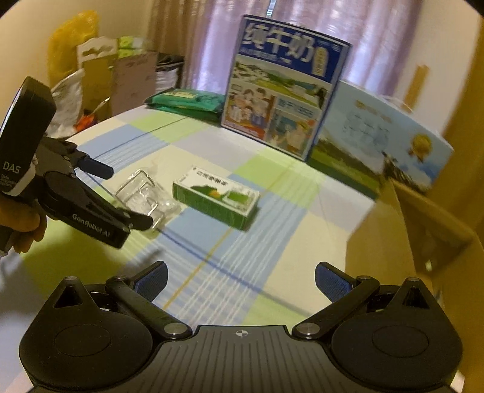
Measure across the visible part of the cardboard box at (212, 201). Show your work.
Actual span ≈ 5.7 cm
Edges: (207, 214), (222, 178)
Span in the image = √((222 - 207)² + (214 - 178)²) = 39 px
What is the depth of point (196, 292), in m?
0.231
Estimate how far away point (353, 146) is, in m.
0.402
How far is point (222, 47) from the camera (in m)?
1.218
